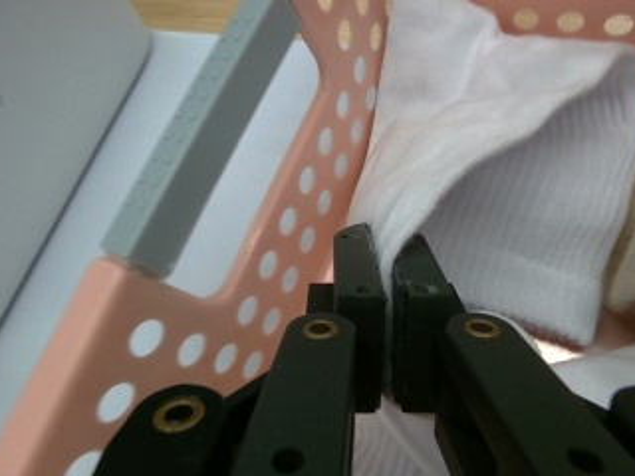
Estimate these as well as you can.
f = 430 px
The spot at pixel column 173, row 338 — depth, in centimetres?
10.8 centimetres
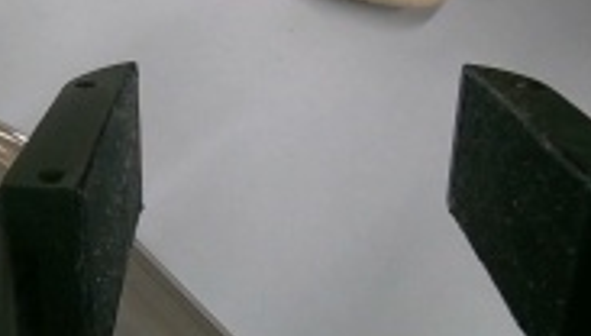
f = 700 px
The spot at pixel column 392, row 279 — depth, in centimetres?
17.7 centimetres
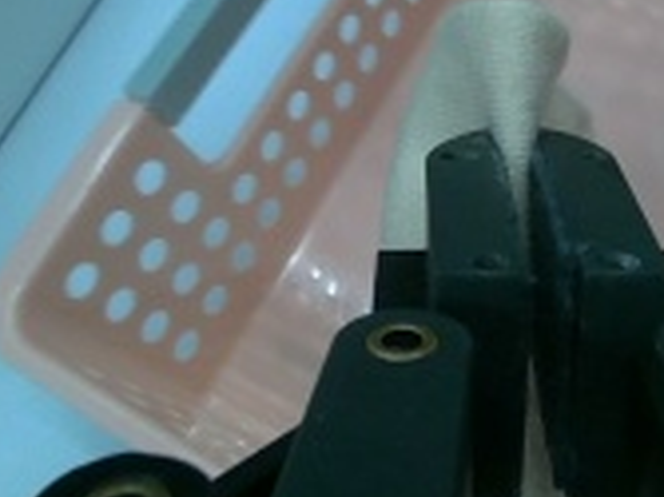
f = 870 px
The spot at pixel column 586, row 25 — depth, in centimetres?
27.5 centimetres
